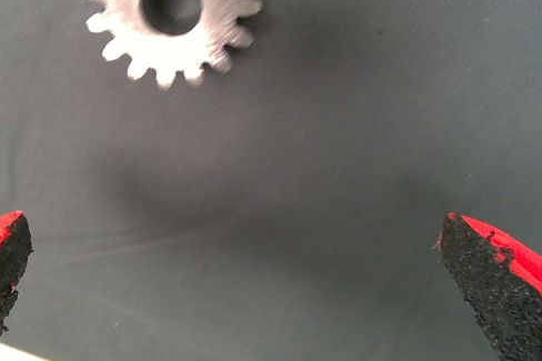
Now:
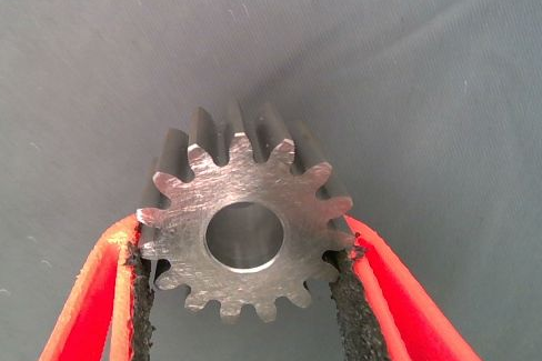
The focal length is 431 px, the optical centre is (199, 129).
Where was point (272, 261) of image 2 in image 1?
moved
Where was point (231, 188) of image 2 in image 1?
moved
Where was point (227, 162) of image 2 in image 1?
moved
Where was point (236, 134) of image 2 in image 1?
moved
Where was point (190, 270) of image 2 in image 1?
moved
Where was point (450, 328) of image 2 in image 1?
on the gripper
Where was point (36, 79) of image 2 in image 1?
out of view
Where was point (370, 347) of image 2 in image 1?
on the gripper
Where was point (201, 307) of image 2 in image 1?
moved
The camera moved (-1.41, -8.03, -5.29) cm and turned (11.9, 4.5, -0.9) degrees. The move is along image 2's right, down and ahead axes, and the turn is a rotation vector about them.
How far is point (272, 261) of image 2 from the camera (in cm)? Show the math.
Match in image 1: it moved, so can't triangulate
Estimated depth ≈ 8.2 cm
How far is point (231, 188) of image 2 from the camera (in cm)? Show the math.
Match in image 1: it moved, so can't triangulate
Estimated depth ≈ 7.6 cm
